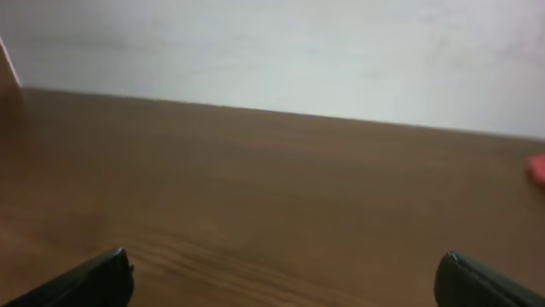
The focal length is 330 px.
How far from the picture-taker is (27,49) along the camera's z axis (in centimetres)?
86.0

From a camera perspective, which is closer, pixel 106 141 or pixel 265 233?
pixel 265 233

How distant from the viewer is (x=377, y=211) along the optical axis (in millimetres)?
384

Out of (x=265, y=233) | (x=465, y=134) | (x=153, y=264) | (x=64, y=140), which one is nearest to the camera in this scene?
(x=153, y=264)

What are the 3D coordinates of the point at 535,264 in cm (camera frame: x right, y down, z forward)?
(25.0, 10.6, 30.3)

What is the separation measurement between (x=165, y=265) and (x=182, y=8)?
513mm

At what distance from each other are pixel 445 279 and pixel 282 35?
0.569 m

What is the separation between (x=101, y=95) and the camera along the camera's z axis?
806mm

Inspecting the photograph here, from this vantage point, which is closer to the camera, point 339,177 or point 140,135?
point 339,177

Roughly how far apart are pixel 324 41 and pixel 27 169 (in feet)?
1.706

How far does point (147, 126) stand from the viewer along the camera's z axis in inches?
24.88

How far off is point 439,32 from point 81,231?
569 millimetres

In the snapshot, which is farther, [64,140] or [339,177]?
[64,140]

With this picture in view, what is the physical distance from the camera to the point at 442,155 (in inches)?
19.12

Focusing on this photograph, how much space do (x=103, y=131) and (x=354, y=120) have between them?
46.9 centimetres

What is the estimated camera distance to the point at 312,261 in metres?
0.324

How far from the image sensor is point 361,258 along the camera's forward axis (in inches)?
12.71

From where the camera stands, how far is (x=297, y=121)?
2.031 feet

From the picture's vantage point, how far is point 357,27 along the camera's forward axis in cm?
54.5

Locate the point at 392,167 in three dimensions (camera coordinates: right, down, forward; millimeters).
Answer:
(172, 20, 464)

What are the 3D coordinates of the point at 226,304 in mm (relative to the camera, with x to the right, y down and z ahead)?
(-40, 131, 288)

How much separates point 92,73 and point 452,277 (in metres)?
0.912

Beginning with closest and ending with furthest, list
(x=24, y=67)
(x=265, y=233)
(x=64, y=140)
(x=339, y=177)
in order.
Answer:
1. (x=265, y=233)
2. (x=339, y=177)
3. (x=64, y=140)
4. (x=24, y=67)
